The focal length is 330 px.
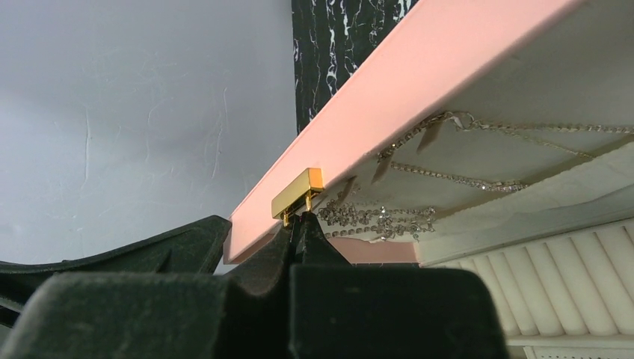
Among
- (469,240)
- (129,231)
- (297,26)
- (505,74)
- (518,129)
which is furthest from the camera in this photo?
(297,26)

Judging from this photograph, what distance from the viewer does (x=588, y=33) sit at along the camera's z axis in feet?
0.232

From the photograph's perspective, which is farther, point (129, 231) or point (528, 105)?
point (129, 231)

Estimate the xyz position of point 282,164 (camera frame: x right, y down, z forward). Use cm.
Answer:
(-1.4, -0.7, 13.2)

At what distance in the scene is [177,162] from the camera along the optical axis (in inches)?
21.29

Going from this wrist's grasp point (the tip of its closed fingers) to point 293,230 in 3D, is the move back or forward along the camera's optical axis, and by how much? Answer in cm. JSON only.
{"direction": "back", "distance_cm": 3.1}

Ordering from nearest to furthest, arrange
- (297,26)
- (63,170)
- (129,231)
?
(63,170) → (129,231) → (297,26)

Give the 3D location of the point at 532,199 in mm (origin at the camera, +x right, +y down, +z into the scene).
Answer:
(117, 9, 175)

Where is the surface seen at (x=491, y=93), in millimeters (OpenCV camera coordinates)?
(47, -24, 87)

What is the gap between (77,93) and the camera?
1.516 feet

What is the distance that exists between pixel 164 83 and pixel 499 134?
0.535 metres

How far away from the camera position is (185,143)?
54.5 centimetres

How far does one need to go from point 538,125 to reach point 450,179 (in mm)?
45

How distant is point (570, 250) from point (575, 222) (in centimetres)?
1.8

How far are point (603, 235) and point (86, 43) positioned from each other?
61.9 cm

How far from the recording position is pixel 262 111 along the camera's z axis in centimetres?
61.6

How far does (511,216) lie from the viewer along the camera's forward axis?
20.9cm

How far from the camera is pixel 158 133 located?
523 mm

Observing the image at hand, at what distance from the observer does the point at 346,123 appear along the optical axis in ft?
0.314

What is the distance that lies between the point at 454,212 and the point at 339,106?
135mm

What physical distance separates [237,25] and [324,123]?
1.846 feet

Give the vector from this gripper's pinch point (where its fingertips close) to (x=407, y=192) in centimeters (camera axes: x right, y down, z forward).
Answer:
(5.2, -1.3, 1.0)

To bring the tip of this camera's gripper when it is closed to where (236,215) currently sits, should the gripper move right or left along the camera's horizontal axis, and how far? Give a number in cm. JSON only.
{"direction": "left", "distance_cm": 3.7}

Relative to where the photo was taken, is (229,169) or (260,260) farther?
(229,169)

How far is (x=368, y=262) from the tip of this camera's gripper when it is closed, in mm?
128

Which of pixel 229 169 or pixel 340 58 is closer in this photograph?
pixel 340 58

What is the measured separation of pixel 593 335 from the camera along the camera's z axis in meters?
0.189
